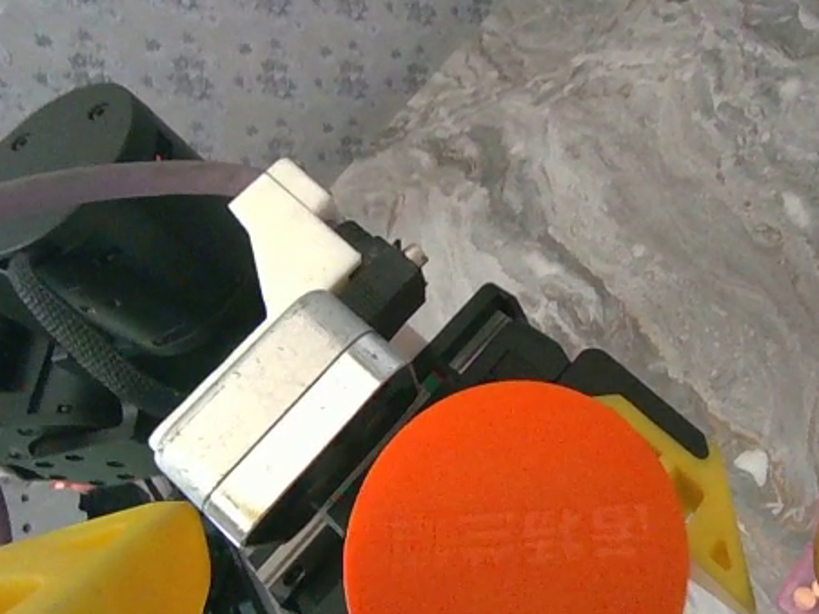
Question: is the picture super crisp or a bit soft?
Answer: a bit soft and grainy

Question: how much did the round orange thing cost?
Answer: can't tell from the photo

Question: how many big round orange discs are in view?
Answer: there's just one big round orange disc.

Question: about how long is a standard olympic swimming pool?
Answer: an olympic swimming pool is 50 meters long.

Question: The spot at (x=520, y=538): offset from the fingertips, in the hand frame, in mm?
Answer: 1 mm to the right, 6 mm down, 4 mm forward

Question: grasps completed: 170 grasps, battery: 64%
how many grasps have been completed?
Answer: 170 grasps

